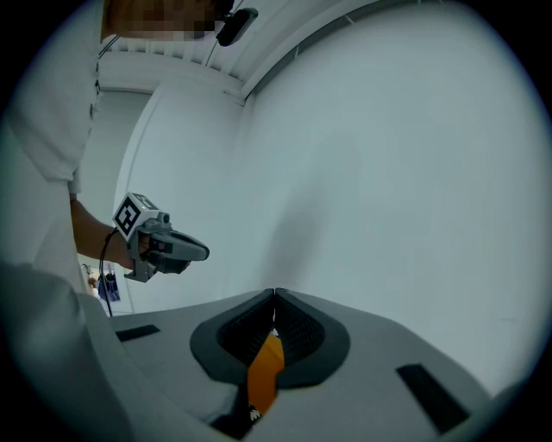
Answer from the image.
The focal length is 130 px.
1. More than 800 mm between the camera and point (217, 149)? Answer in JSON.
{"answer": true}
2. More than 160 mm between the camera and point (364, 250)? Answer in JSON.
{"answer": true}
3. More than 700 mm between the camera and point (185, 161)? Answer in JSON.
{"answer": true}
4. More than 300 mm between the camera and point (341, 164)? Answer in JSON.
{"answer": true}
